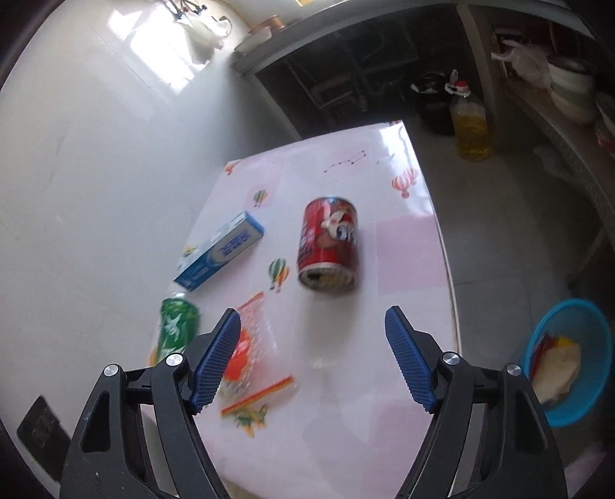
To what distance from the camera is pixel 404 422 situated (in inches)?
5.84

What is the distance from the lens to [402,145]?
1.053 ft

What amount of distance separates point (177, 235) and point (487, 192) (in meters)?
1.000

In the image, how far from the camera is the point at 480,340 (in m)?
0.484

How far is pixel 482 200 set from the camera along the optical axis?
2.146 ft

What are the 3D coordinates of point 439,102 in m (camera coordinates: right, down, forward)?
(0.501, -0.624, 0.712)

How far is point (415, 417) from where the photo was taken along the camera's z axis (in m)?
0.147

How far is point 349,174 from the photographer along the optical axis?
1.135ft

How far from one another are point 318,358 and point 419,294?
115 millimetres

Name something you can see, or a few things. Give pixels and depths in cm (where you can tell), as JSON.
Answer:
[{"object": "blue bin", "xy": [569, 356]}, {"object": "red can", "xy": [329, 245], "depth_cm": 22.5}]

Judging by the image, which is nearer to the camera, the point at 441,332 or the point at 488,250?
the point at 441,332

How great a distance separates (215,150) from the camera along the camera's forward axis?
715 millimetres

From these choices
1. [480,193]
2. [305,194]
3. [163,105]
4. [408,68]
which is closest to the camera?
[305,194]

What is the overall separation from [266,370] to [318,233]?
16.1cm

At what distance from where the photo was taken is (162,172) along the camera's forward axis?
0.547 m

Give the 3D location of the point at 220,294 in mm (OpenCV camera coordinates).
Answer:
(-150, 60, 360)

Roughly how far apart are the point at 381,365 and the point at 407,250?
0.117 m

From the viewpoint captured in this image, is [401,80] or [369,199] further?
[401,80]
